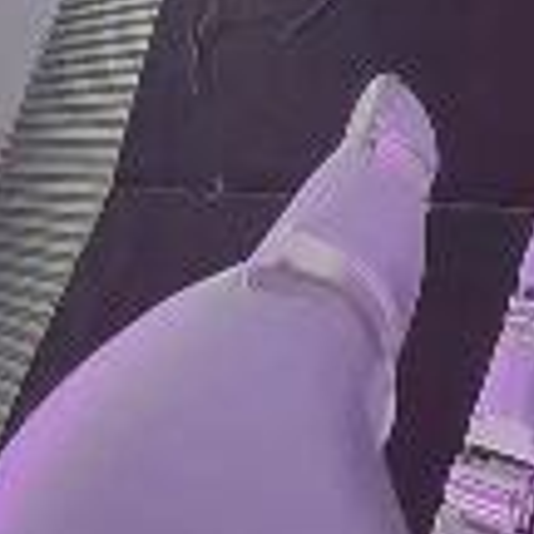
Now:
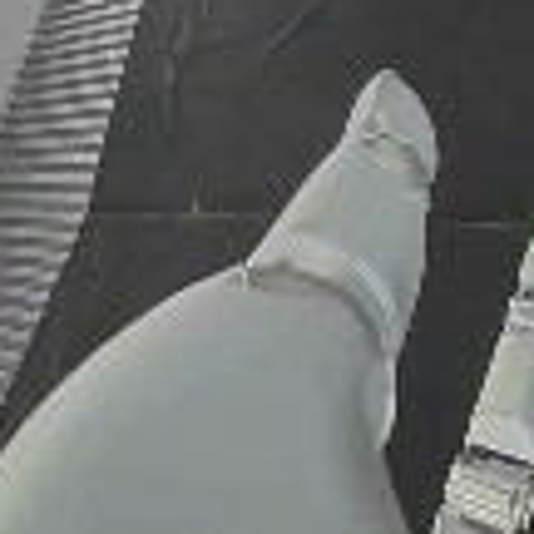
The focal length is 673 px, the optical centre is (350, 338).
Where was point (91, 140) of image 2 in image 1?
[116, 115]
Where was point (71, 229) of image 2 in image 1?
[95, 202]
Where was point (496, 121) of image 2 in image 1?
[522, 106]
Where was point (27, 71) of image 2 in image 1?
[51, 45]
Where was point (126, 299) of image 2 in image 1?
[150, 272]
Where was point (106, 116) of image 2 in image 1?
[131, 91]
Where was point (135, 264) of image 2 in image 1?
[160, 238]
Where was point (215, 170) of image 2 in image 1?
[241, 147]
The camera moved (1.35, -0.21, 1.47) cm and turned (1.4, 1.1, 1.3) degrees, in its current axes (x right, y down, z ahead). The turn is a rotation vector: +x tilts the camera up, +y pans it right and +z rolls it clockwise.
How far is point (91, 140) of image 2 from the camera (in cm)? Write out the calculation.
In image 1: (116, 115)
Lens distortion: too large to triangulate
Depth ~ 132.0 cm
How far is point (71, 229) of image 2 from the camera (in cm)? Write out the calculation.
In image 1: (95, 202)
Lens distortion: too large to triangulate
Depth ~ 126.5 cm
